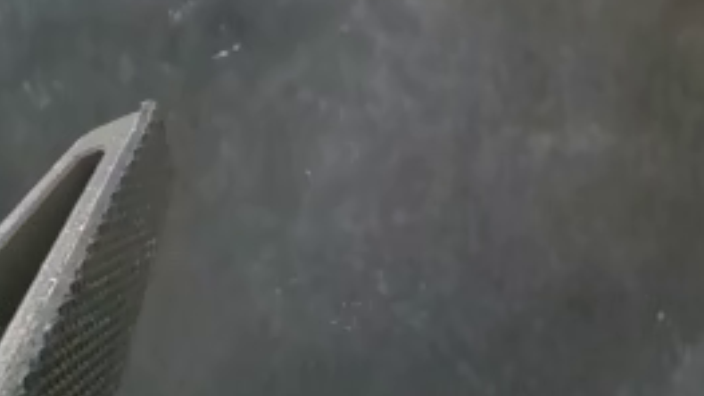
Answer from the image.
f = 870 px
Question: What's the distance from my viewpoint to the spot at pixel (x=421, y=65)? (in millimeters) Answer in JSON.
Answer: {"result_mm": 318}

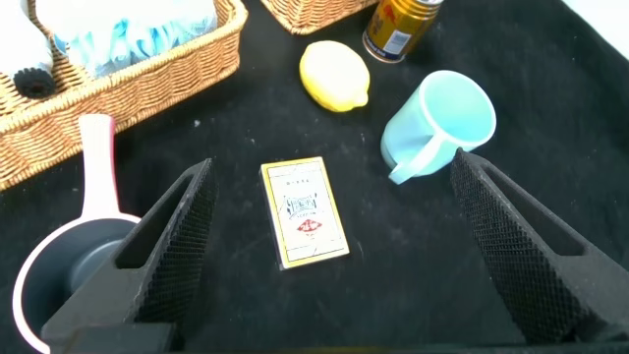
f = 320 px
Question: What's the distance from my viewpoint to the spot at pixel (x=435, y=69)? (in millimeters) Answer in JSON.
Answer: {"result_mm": 439}

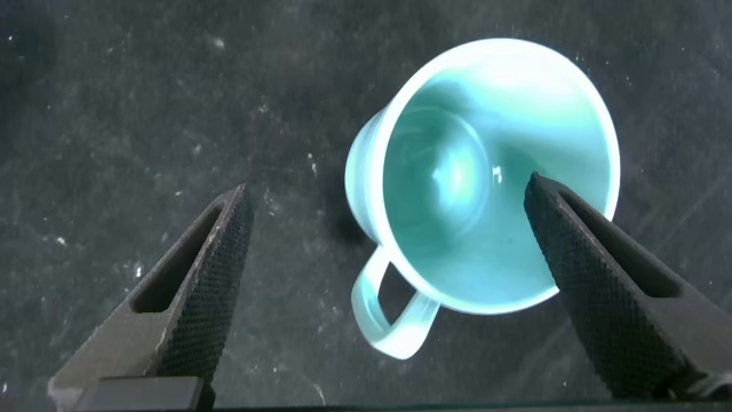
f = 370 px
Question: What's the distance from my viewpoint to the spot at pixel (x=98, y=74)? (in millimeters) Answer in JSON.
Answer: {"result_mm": 173}

